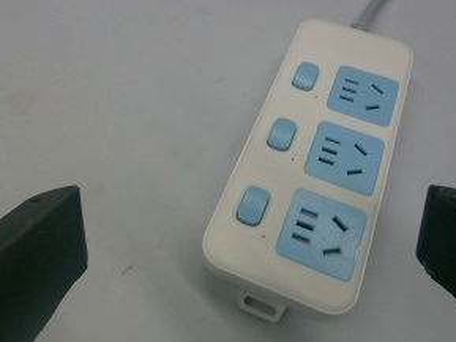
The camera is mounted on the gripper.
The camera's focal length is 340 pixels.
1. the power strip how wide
Around 2.7 inches
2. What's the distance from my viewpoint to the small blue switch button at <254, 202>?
Around 6.2 inches
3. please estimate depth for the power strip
Around 5.9 inches
